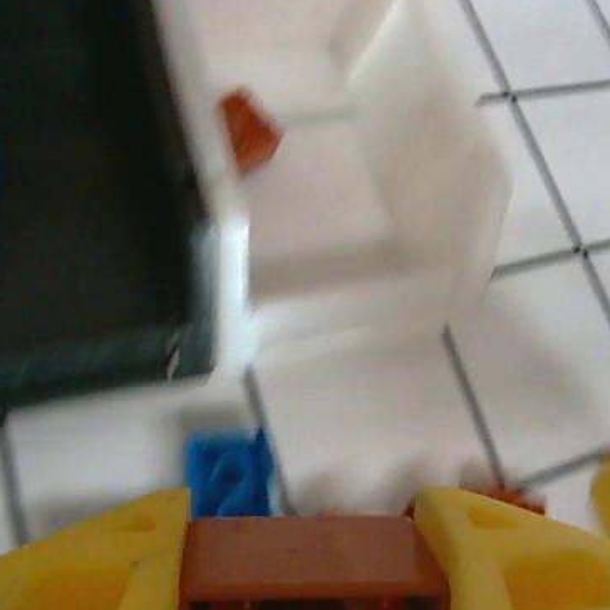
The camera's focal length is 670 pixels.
Q1. In a horizontally flipped, selfie-style version of this photo, is the black tray at column 0, row 24 on the right or left?
A1. right

Q2. Which way should the black tray at column 0, row 24 slide to get closer to the centre of the photo, right or left?
A2. right

